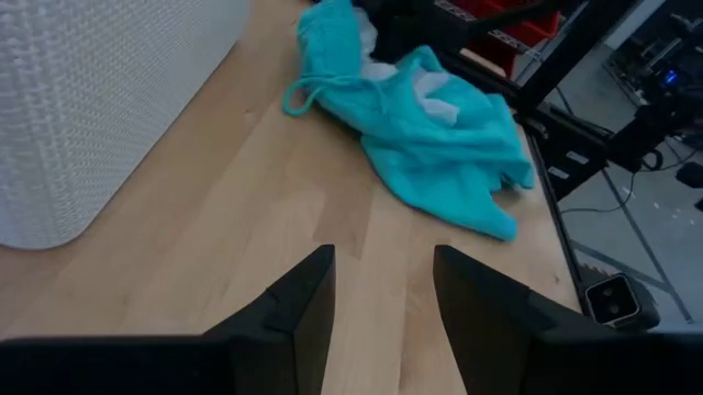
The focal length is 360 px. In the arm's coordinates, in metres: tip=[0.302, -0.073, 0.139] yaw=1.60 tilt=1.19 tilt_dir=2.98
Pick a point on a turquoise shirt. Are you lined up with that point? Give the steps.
Turquoise shirt: pixel (432, 124)
Going straight down, the gripper lands: below the picture
Error right in the picture ≈ 0.103 m
Error up in the picture ≈ 0.241 m
Picture right, in the arm's axes = (cos(yaw), sin(yaw)) = (cos(1.60), sin(1.60)) = (-0.029, 1.000)
Picture up, in the arm's axes = (-sin(yaw), cos(yaw)) = (-1.000, -0.029)
Move = error right · picture right + error up · picture up = 0.103 · (-0.029, 1.000) + 0.241 · (-1.000, -0.029) = (-0.244, 0.096) m
New position = tip + move = (0.302, -0.073) + (-0.244, 0.096) = (0.058, 0.023) m
Length of the move = √((-0.244)² + 0.096²) = 0.262 m
Lined up (within 0.02 m)? 0.262 ≥ 0.02, so no
